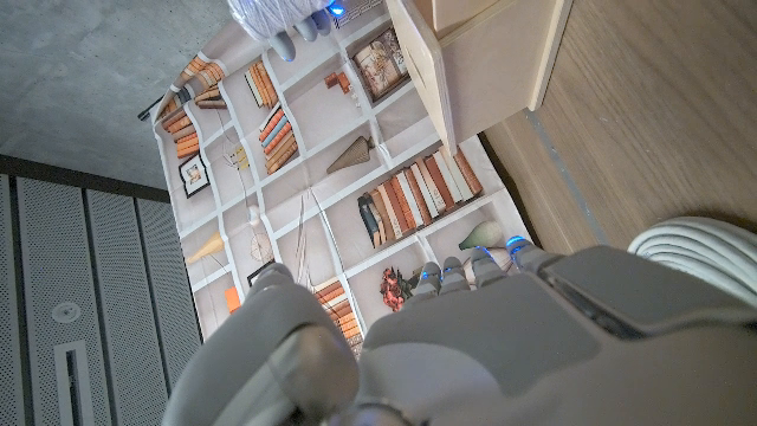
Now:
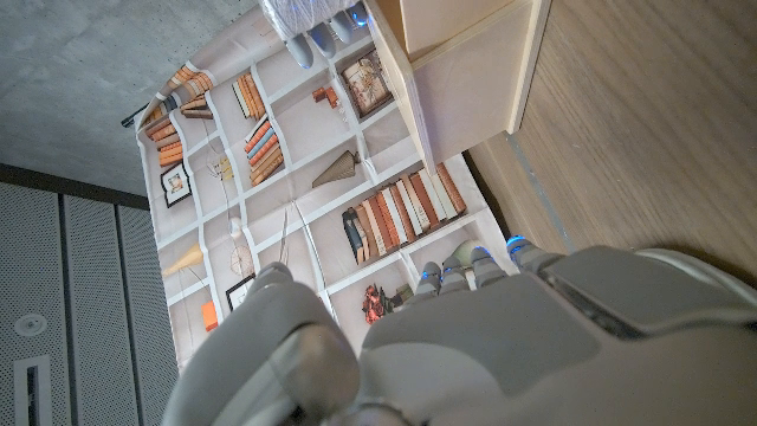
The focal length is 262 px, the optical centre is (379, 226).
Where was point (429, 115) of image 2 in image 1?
[454, 93]
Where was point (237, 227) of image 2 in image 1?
[255, 215]
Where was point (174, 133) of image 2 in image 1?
[189, 124]
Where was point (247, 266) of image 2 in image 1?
[267, 253]
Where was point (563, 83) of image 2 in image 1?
[592, 55]
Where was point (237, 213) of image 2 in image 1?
[254, 201]
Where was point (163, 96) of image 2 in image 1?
[177, 88]
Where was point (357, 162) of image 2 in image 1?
[372, 147]
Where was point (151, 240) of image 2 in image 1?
[173, 230]
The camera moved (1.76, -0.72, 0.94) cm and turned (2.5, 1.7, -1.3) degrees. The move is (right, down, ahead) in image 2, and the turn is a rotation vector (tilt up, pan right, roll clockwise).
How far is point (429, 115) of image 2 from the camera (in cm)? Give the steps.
In image 1: (454, 93)
Lens distortion: small, but non-square pixels can throw off triangulation
Estimated depth ≈ 23.8 cm
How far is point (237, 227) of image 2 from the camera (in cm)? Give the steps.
In image 1: (255, 215)
Lens distortion: small
Corrected for the turn = (255, 215) rotated by (-2.5, -1.7, 1.3) degrees = (246, 223)
Disparity in x = 246 − 237 = 9 px, too small to triangulate
Estimated depth ≈ 68.5 cm
